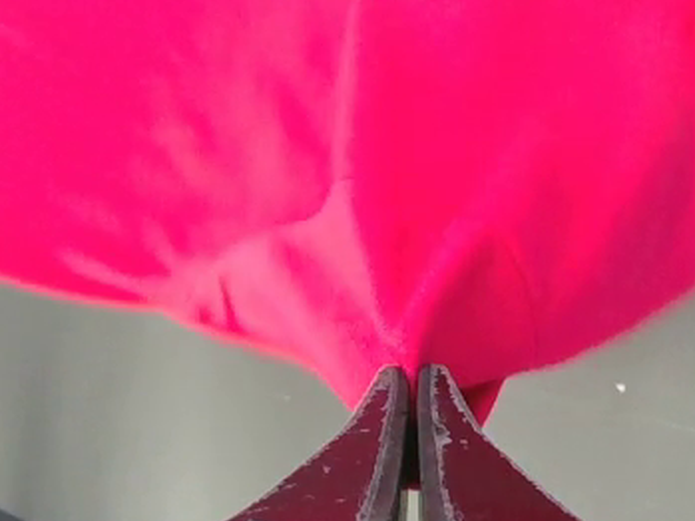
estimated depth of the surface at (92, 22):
406 millimeters
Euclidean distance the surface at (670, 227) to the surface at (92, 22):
296 millimeters
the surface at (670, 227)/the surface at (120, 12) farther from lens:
The surface at (120, 12)
